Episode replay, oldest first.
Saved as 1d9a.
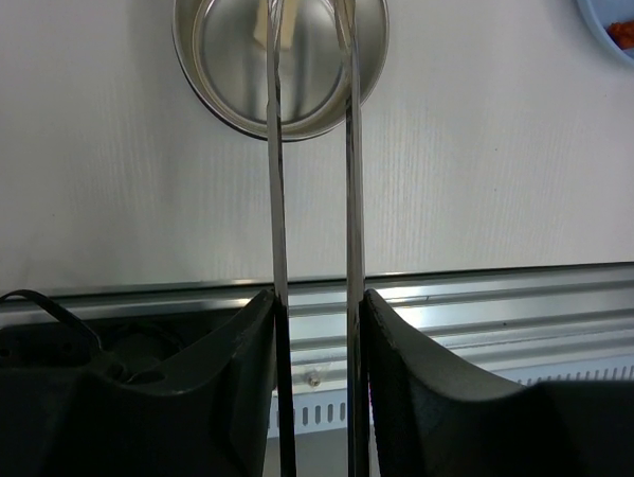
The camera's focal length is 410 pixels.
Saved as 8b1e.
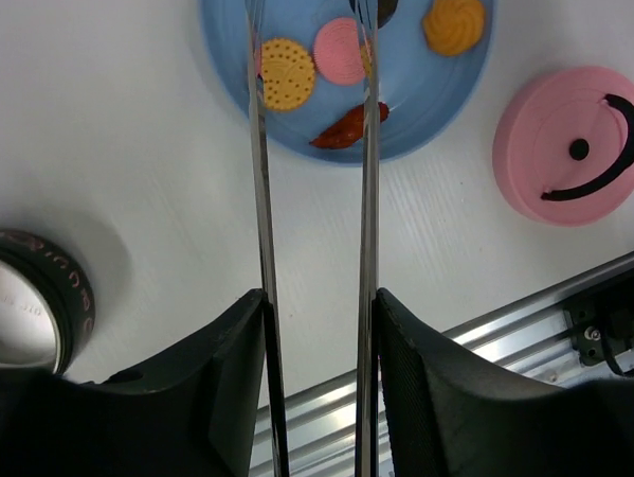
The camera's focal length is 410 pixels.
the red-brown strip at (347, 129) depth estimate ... 290 millimeters
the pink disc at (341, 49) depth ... 288 millimeters
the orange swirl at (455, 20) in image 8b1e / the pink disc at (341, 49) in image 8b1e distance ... 79 millimeters
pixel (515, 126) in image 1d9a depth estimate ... 333 millimeters
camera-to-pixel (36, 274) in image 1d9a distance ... 285 millimeters
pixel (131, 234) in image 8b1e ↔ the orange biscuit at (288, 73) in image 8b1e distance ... 164 millimeters
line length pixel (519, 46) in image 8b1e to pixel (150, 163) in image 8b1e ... 290 millimeters
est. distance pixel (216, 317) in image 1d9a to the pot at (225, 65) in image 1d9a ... 179 millimeters
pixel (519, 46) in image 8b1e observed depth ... 314 millimeters
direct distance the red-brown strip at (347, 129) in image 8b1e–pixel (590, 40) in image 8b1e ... 207 millimeters
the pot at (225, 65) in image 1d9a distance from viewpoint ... 276 millimeters
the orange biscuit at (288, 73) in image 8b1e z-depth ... 283 millimeters
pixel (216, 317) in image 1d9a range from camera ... 312 millimeters
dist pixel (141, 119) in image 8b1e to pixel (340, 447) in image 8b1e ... 320 millimeters
